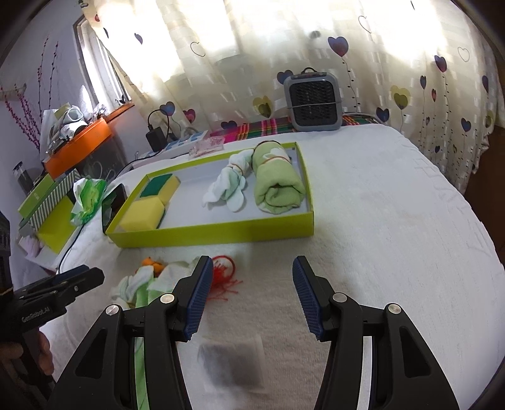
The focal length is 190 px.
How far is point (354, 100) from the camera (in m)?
0.441
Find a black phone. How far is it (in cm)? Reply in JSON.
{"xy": [113, 202], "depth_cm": 34.4}
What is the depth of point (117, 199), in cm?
34.4
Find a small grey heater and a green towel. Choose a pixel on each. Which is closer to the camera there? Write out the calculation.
Small grey heater: pixel (312, 94), depth ≈ 33.1 cm
Green towel: pixel (279, 190), depth ≈ 19.6 cm
Compare the depths: 19.6 < 33.1
Closer: green towel
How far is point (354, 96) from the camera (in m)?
0.434
